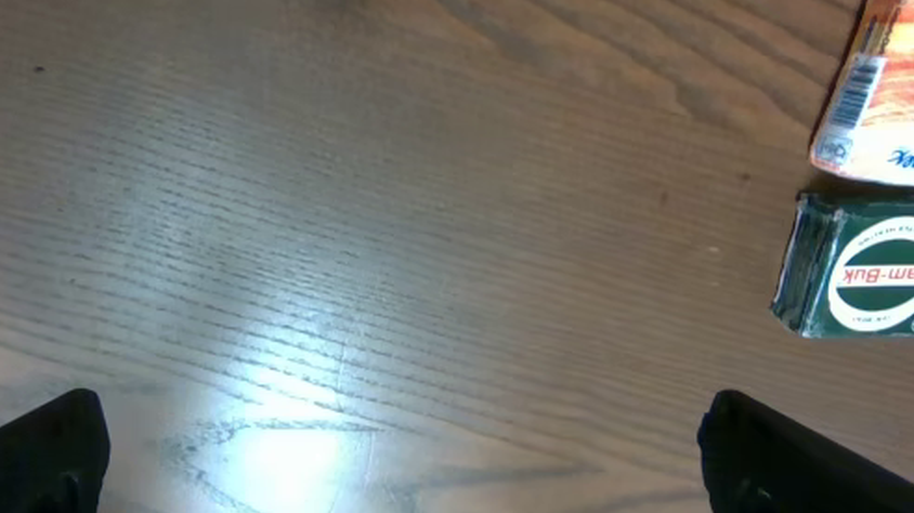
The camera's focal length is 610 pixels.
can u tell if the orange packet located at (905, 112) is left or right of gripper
Right.
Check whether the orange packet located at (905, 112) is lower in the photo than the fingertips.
No.
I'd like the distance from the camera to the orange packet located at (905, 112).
Approx. 238 mm.
